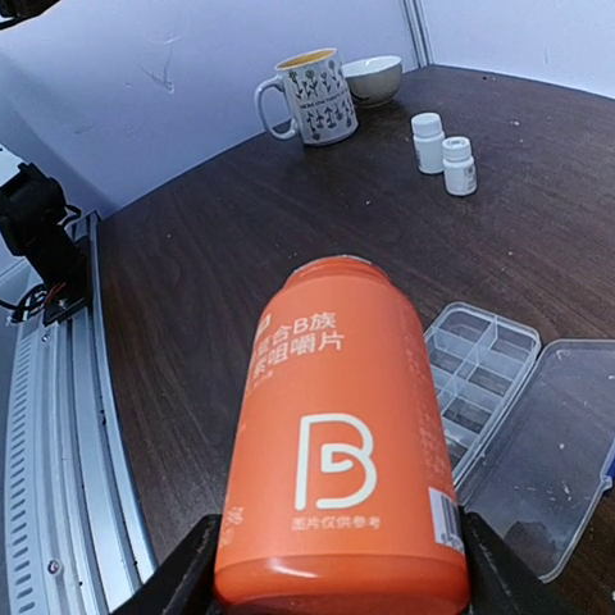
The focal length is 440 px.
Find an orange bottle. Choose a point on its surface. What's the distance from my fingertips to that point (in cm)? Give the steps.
Where the fingertips would meet: pixel (340, 537), depth ≈ 9.2 cm
Orange bottle: pixel (341, 522), depth ≈ 6.5 cm
Forward = object depth − fingertip depth = 6.5 − 9.2 = -2.7 cm
Right of the fingertips ≈ 0.0 cm
Down from the fingertips ≈ -1.9 cm
Straight-line distance = √(forward² + right² + down²) = √((-2.7)² + 0.0² + (-1.9)²) = 3.3 cm
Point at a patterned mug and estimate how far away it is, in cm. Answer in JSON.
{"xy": [311, 83], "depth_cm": 50.0}
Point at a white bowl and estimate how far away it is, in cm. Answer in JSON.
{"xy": [374, 77], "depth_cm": 58.4}
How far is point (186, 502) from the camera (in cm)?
23.2
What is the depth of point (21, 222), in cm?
39.3
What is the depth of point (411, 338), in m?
0.11
